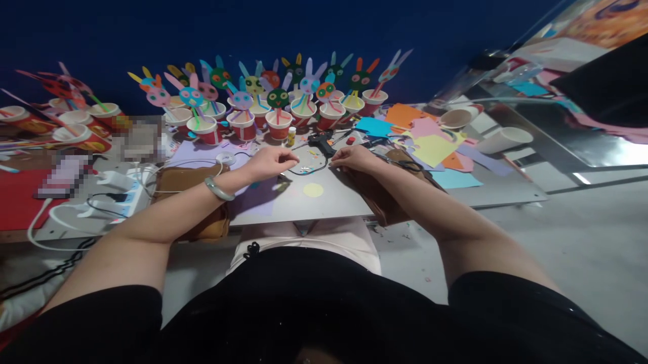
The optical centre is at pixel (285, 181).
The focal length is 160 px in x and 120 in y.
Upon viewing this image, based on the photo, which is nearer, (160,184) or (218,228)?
(218,228)

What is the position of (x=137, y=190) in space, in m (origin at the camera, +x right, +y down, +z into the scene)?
(-0.336, 0.027, 0.366)

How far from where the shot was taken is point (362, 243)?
47.2 cm

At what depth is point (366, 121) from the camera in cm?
52.0

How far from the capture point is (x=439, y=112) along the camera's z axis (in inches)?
21.71

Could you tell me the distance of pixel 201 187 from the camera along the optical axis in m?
0.262

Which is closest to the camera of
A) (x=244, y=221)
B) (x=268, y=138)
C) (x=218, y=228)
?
(x=218, y=228)

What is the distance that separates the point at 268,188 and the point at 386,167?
0.262 meters

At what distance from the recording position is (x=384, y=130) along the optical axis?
49.8cm

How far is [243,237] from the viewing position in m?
0.513

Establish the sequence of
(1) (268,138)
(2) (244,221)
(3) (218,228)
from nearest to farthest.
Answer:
(3) (218,228) → (2) (244,221) → (1) (268,138)

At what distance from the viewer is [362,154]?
1.145 feet

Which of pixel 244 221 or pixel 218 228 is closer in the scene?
pixel 218 228

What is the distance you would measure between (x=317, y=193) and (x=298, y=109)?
0.323 metres

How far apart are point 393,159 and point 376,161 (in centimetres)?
11.0

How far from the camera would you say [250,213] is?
373 millimetres

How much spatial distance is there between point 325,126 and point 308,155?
0.139 m

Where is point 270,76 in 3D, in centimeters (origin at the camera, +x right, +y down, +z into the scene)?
(-4.1, -37.4, 43.3)

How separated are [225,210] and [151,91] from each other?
37.5cm

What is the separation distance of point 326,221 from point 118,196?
59.0 cm

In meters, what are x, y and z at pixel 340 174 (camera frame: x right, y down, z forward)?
(0.144, -0.024, 0.418)

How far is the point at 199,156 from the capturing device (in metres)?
0.447
